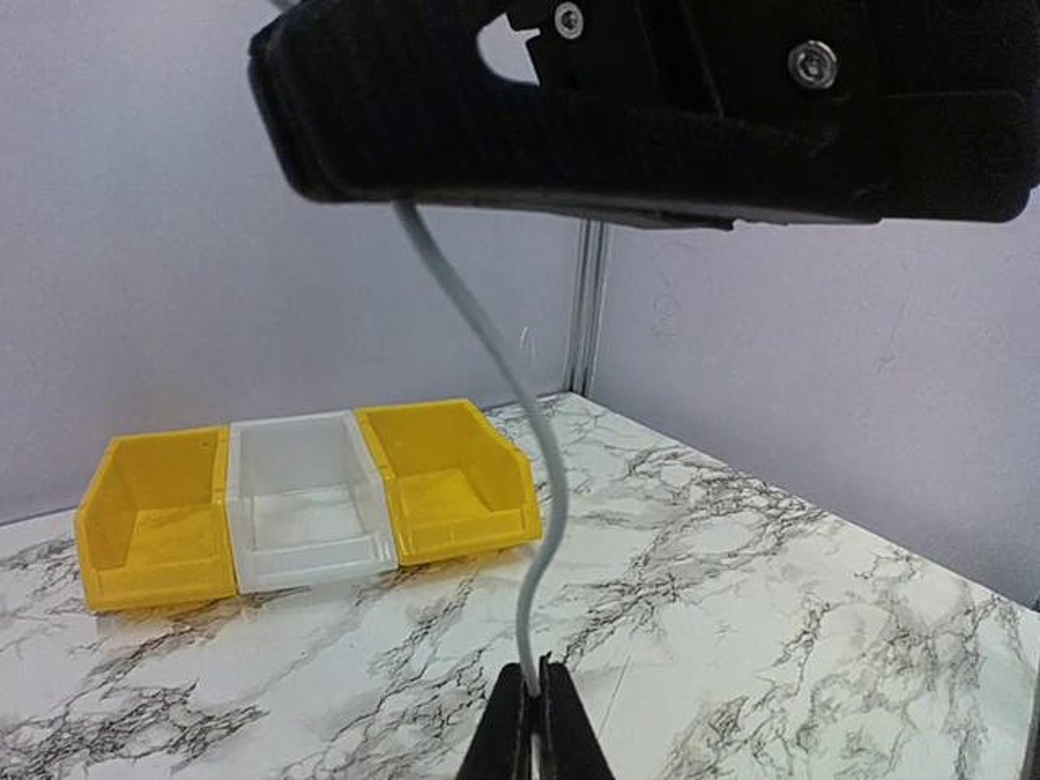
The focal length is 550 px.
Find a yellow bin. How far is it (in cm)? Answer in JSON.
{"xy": [457, 478], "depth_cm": 55.9}
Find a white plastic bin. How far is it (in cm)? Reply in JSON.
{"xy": [309, 519], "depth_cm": 46.4}
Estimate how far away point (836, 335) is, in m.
0.555
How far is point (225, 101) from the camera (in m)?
0.425
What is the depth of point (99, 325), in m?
0.416
